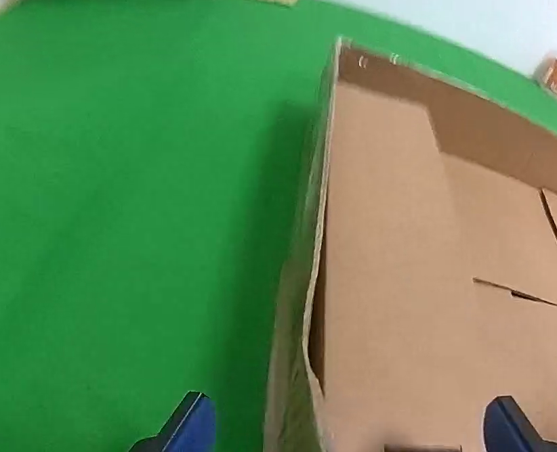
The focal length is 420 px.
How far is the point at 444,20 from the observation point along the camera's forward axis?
2.487 feet

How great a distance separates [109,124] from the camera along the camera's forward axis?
1.088 feet

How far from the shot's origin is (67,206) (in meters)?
0.264

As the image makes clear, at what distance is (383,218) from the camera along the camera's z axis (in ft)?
0.720

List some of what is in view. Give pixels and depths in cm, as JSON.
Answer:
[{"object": "green table", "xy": [42, 236], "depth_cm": 24.4}]

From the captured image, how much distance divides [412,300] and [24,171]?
28.7 cm

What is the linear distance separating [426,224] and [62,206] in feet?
0.779

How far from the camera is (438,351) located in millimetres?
169

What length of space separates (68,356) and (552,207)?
0.454 meters

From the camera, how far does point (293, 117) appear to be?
0.392 m

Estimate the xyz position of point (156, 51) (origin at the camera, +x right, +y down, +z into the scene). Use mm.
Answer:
(-143, -201, 437)

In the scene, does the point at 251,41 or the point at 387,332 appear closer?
the point at 387,332

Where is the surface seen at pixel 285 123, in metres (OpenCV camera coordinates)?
(0.005, -0.095, 0.383)

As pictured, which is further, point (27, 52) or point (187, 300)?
point (27, 52)

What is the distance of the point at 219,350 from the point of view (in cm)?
22.0

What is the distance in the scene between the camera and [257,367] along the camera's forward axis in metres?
0.216

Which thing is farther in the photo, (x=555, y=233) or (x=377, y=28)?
(x=377, y=28)

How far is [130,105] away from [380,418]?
1.087ft
